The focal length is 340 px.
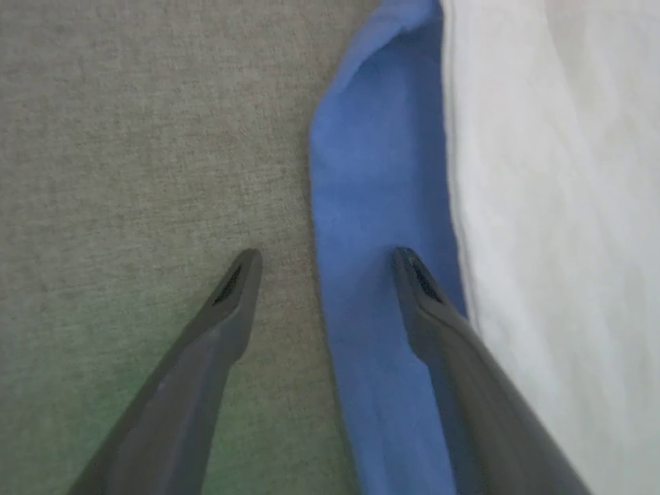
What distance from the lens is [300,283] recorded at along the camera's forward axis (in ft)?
0.318

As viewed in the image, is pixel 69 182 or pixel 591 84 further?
pixel 591 84

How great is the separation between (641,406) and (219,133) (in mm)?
164

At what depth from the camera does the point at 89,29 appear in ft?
0.297

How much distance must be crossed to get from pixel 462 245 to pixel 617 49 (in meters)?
0.101

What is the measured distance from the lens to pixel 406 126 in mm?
107

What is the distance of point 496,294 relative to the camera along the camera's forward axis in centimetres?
10.6

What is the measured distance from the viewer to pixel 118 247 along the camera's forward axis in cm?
8.8

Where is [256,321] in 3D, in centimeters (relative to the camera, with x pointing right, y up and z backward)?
(-2.1, -2.1, -9.4)

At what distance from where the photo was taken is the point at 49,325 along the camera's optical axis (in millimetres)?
84

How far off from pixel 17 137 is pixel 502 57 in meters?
0.150

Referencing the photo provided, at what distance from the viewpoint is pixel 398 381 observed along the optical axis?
103 mm

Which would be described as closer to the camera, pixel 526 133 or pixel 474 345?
pixel 474 345

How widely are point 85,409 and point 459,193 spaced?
0.399 ft

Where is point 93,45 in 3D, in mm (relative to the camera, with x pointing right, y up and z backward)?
(-69, 59, -90)

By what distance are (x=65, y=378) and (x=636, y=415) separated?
0.580 feet

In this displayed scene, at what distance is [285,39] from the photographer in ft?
0.333

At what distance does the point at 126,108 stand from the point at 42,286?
0.053m

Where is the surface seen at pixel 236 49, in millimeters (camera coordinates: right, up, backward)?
(-28, 60, -98)

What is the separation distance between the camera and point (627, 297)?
0.381 feet
